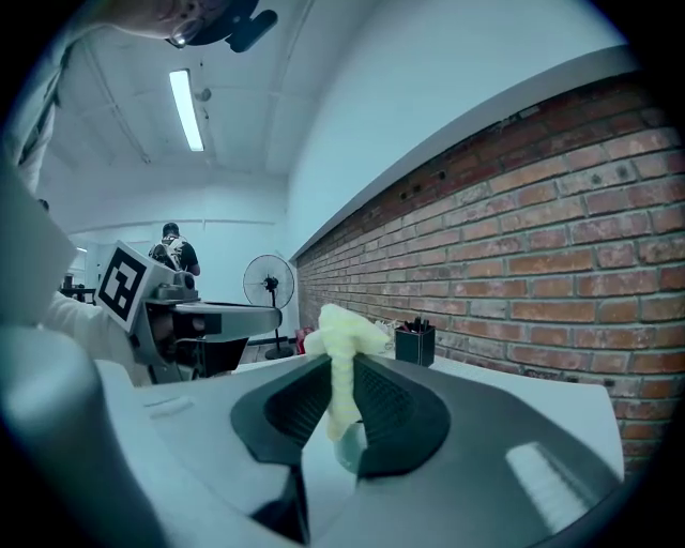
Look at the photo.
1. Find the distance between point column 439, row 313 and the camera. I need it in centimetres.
Roughly 54.1 centimetres from the viewpoint.
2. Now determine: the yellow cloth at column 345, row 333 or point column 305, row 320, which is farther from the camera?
It would be point column 305, row 320.
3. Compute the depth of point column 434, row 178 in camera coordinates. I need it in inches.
Roughly 21.1 inches.
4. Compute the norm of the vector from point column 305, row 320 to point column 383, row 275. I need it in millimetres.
Looks like 1822 millimetres.
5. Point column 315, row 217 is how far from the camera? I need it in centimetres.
Estimated at 135.5 centimetres.
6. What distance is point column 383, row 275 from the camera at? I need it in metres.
It's roughly 0.823 metres from the lens.
